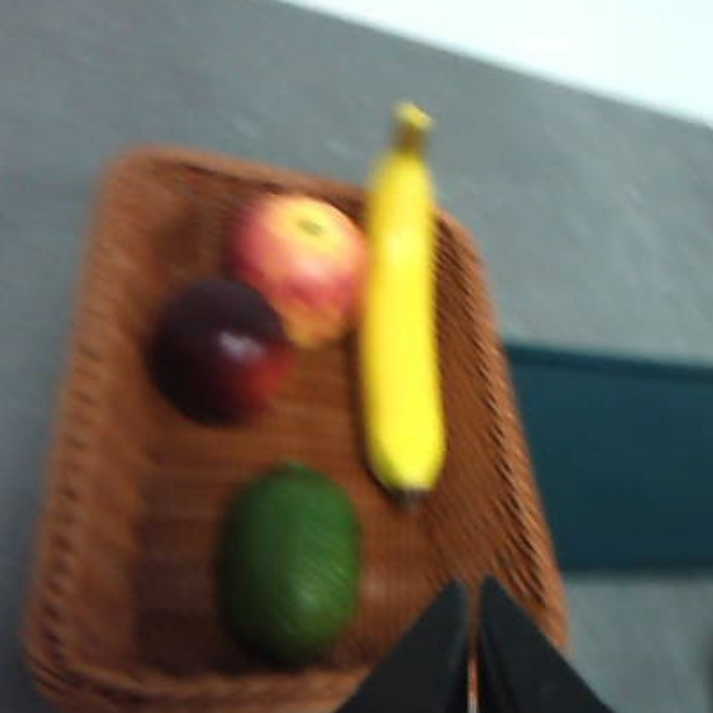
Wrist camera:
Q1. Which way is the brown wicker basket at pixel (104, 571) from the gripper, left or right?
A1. Hmm, left.

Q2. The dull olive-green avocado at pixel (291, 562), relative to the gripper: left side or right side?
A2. Confirmed: left.

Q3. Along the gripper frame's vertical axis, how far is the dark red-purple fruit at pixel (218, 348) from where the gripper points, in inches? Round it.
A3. It's 1 inch down in the gripper's frame.

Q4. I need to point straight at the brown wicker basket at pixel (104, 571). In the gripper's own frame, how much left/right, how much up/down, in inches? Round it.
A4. Move the gripper 5 inches left and 4 inches down.

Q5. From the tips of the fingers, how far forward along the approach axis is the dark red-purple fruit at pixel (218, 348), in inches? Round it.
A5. Estimated 9 inches.

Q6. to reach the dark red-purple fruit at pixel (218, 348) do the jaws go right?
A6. No.

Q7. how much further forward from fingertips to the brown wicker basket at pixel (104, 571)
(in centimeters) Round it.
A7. 16 centimeters forward.

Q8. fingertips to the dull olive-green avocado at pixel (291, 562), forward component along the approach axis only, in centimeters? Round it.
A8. Around 16 centimeters to go.

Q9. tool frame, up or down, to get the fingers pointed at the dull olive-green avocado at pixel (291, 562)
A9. Shift down.

